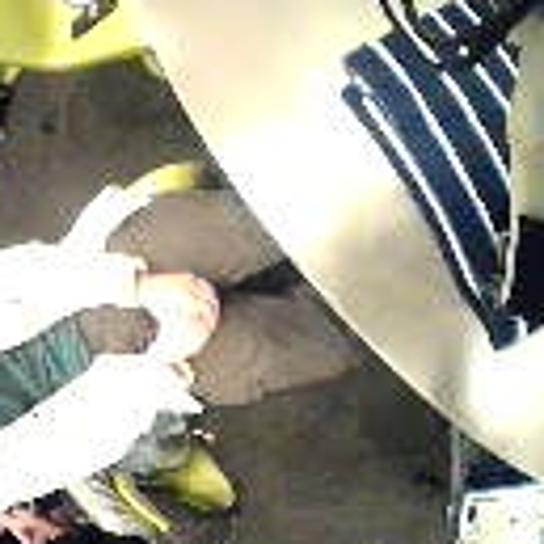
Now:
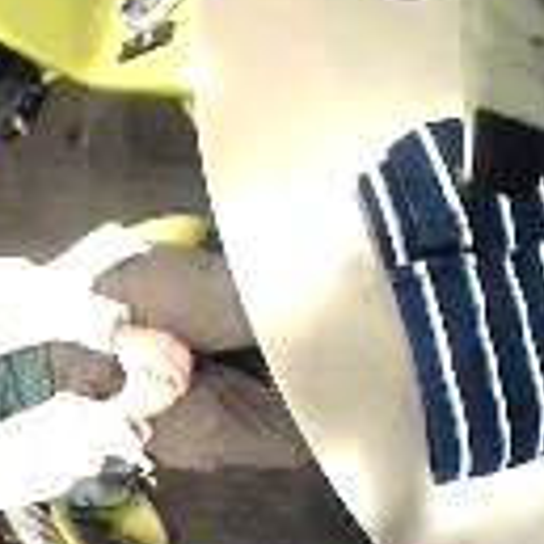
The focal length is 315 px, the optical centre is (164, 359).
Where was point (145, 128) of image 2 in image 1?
[115, 95]
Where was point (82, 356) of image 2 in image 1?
[111, 316]
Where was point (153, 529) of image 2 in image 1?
[217, 483]
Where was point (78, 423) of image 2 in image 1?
[122, 378]
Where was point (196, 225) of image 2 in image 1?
[189, 169]
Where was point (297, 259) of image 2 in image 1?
[282, 147]
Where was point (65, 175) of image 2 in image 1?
[50, 162]
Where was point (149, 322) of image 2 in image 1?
[167, 268]
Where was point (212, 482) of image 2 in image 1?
[264, 425]
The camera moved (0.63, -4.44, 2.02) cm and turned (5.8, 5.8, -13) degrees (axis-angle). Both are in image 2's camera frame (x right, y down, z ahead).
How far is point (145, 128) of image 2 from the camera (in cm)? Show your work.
Match in image 1: (115, 95)
Lens distortion: too large to triangulate
Depth ≈ 109.9 cm
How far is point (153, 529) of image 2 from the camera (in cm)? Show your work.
Match in image 1: (217, 483)
Lens distortion: too large to triangulate
Depth ≈ 139.7 cm
